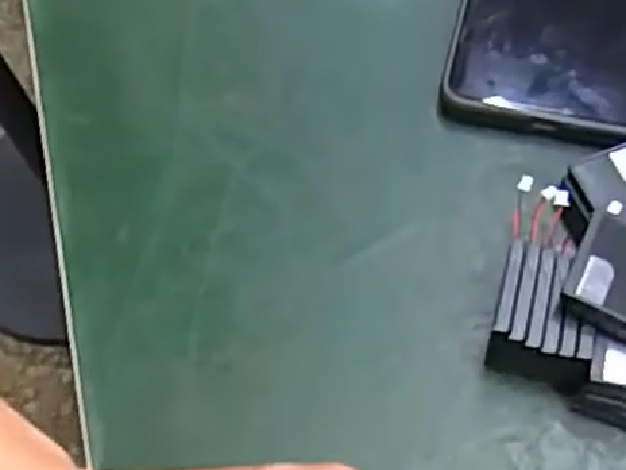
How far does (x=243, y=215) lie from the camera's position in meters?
0.326

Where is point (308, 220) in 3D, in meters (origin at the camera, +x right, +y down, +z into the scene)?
(-0.001, -0.005, 0.324)

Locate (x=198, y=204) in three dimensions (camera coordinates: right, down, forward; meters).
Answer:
(-0.037, -0.010, 0.327)

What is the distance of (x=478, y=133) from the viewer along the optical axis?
33.0 centimetres

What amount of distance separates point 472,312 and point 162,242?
0.103m

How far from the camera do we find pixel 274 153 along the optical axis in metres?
0.336

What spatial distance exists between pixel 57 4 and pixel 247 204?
118 millimetres

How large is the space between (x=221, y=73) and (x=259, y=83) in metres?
0.015

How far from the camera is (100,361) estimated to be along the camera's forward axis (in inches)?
12.03

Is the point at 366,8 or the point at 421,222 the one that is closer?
the point at 421,222

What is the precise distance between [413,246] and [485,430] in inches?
2.52

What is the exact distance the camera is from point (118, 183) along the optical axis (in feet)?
1.101

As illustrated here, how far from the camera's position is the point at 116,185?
336mm

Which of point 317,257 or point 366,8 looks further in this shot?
point 366,8

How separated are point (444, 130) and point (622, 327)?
103 mm

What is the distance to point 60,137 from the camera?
1.132 ft

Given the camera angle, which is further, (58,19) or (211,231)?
(58,19)

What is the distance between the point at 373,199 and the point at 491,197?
0.040 m

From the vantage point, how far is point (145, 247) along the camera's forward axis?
325mm

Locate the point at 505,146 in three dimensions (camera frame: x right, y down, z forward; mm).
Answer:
(66, -30, 326)

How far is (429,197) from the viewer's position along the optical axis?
32.3cm
